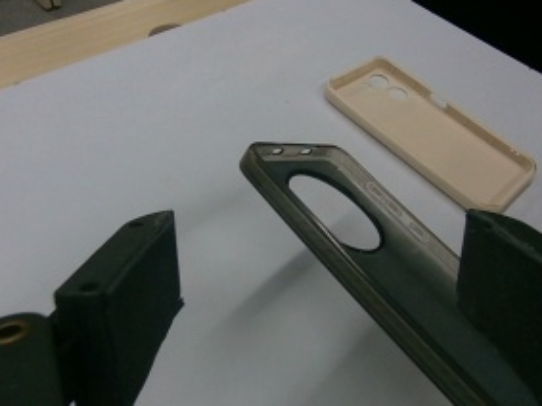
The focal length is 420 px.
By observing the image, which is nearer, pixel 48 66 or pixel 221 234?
pixel 221 234

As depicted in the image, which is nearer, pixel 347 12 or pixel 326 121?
pixel 326 121

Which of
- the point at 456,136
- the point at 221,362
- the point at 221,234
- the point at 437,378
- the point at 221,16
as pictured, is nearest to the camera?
the point at 437,378

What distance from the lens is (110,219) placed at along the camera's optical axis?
257 mm

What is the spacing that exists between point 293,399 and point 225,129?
19.3 cm

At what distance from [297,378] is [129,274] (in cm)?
16.5

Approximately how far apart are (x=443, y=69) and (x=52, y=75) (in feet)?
1.110

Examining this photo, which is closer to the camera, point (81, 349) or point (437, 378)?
point (81, 349)

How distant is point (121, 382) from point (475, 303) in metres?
0.077

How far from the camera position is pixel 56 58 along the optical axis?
371 mm

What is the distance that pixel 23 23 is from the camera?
4.723 ft

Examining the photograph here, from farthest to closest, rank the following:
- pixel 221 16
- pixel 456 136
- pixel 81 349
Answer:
pixel 221 16
pixel 456 136
pixel 81 349

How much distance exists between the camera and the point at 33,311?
21.8cm

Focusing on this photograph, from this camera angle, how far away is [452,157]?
1.033 feet

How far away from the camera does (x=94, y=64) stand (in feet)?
1.118

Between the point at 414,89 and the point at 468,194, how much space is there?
0.389ft

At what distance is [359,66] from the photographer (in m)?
0.359

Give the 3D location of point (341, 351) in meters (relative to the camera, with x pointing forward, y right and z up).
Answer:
(0.224, 0.039, -0.081)

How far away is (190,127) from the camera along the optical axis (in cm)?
31.1

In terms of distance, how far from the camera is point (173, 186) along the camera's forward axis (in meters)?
0.278

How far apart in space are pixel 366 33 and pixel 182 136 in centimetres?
22.6

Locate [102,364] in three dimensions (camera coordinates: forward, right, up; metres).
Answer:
(0.069, -0.028, -0.027)

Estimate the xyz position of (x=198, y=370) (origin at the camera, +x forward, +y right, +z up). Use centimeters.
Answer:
(21.0, -3.7, -8.5)
